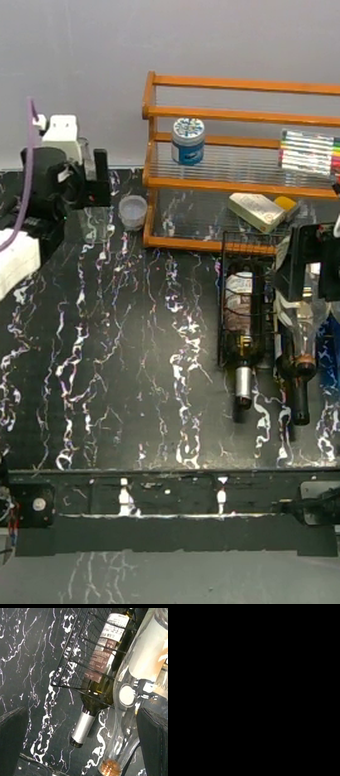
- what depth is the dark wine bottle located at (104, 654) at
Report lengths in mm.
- approx. 345 millimetres
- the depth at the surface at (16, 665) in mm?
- approx. 497 millimetres
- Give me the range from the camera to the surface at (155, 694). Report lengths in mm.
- approx. 215 millimetres
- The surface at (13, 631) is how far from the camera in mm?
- approx. 502 millimetres
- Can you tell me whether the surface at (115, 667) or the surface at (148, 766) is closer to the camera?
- the surface at (148, 766)
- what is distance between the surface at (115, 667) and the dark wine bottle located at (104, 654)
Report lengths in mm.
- approx. 30 millimetres
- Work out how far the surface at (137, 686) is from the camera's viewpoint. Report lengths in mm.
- approx. 229 millimetres
